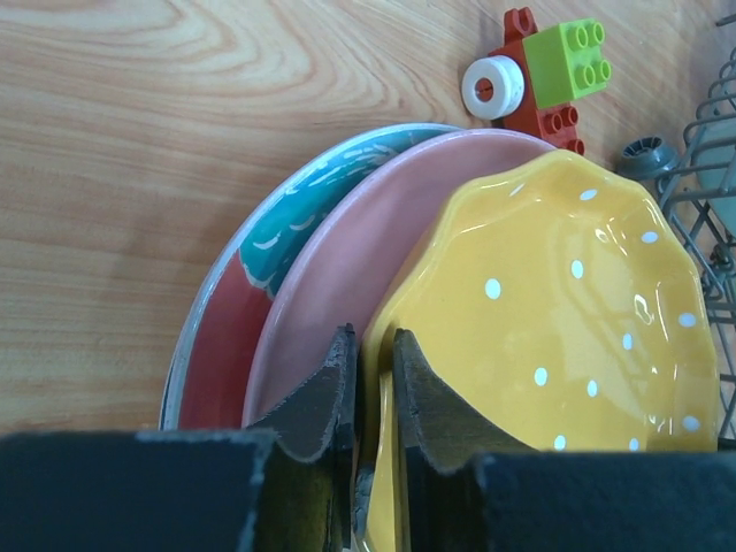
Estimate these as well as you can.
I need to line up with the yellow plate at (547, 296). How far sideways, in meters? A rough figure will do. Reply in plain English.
0.06 m to the right to line up with the yellow plate at (547, 296).
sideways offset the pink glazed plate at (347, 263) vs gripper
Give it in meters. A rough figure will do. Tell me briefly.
About 0.01 m to the left, I think.
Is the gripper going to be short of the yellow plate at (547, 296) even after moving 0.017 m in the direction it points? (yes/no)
Yes
